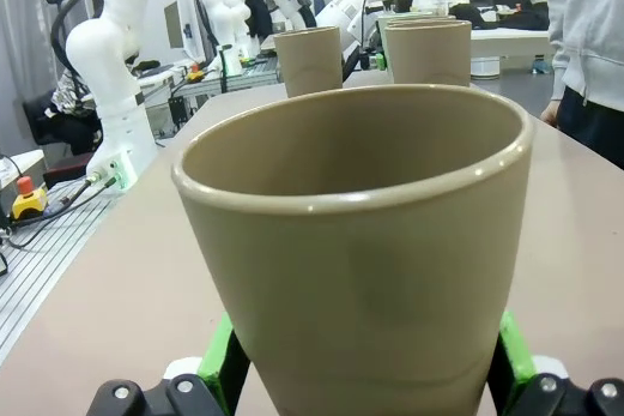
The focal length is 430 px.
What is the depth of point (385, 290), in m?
0.070
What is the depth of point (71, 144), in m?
2.694
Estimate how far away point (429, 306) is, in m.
0.074
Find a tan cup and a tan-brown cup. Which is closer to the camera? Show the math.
Tan cup: at (308, 52), depth ≈ 51.2 cm
Tan-brown cup: at (356, 231), depth ≈ 6.5 cm
Depths: 6.5 < 51.2
Answer: tan-brown cup
